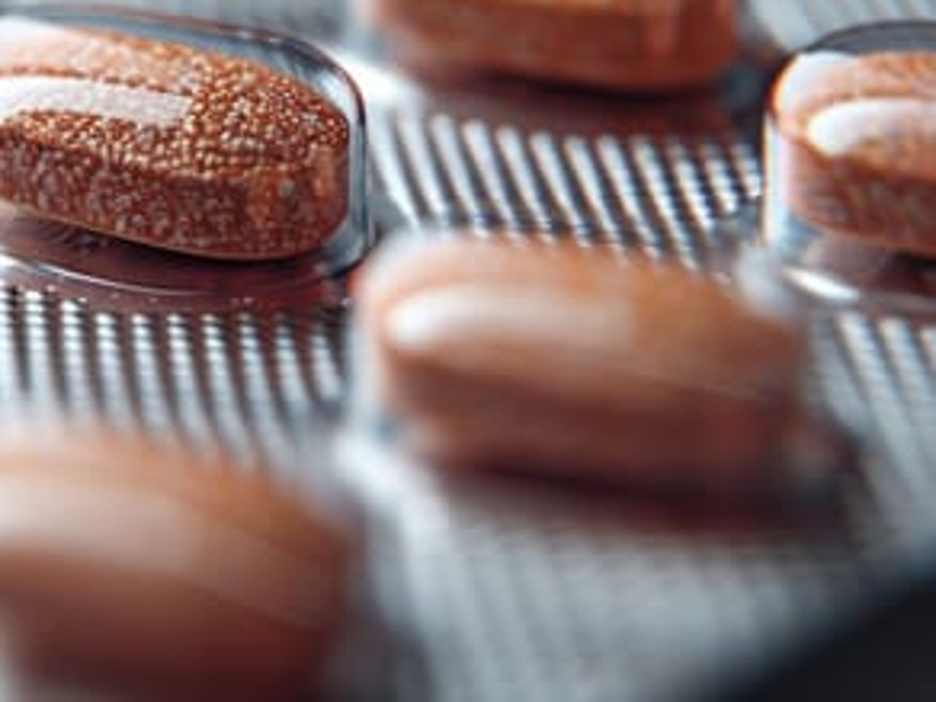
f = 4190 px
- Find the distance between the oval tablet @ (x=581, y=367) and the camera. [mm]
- 145mm
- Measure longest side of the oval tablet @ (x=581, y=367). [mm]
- 16mm
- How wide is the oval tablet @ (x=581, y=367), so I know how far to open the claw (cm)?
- 0.8cm
